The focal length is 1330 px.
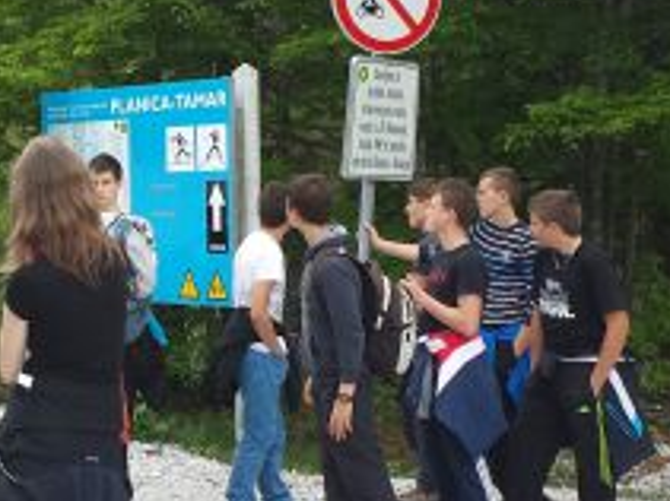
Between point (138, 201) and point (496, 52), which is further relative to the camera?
point (496, 52)

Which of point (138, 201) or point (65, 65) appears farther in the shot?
point (65, 65)

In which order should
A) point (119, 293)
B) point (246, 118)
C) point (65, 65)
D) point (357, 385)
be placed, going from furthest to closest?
point (65, 65) → point (246, 118) → point (357, 385) → point (119, 293)

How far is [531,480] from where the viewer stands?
287 inches

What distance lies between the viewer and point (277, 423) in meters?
7.30

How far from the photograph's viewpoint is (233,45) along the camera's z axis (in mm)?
11846

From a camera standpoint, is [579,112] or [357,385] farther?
[579,112]

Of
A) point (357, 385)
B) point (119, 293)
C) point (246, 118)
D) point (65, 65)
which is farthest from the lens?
point (65, 65)

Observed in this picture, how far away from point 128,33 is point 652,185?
18.9ft

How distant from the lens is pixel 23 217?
4.07 meters

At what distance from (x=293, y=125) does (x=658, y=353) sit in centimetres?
480

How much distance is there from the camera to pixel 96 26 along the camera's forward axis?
1099 centimetres

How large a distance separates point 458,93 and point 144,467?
526 cm

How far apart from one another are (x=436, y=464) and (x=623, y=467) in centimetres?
95

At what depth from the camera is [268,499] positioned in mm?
7478

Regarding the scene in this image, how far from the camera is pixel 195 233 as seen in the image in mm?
9067

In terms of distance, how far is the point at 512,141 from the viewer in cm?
1197

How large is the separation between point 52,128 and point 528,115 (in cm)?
401

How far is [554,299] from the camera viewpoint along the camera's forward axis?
7033 millimetres

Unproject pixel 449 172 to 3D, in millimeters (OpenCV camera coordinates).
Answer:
(1125, -784, 13542)

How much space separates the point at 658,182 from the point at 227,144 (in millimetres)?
6436

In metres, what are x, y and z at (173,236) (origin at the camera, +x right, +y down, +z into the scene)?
(-1.13, -0.10, 9.20)

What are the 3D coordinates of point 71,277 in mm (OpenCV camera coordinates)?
(-823, 85, 4086)
